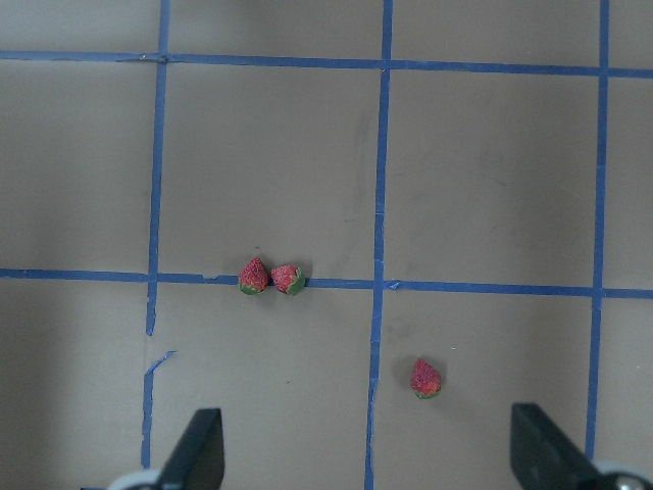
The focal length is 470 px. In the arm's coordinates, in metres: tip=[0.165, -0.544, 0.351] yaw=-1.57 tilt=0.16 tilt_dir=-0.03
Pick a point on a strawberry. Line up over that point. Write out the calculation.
Strawberry: at (424, 380)
Where the gripper would land: (342, 319)
Offset right in the picture ~ 0.083 m
Offset up in the picture ~ -0.061 m
Picture right, in the arm's axes = (cos(yaw), sin(yaw)) = (cos(-1.57), sin(-1.57)) = (0.001, -1.000)
Picture up, in the arm's axes = (-sin(yaw), cos(yaw)) = (1.000, 0.001)
Move = offset right * picture right + offset up * picture up = 0.083 * (0.001, -1.000) + (-0.061) * (1.000, 0.001) = (-0.061, -0.083) m
Goal = tip + move = (0.165, -0.544) + (-0.061, -0.083) = (0.104, -0.627) m
Distance to move = sqrt((-0.061)**2 + (-0.083)**2) = 0.103 m
Already lined up (within 0.02 m)? 0.103 >= 0.02, so no
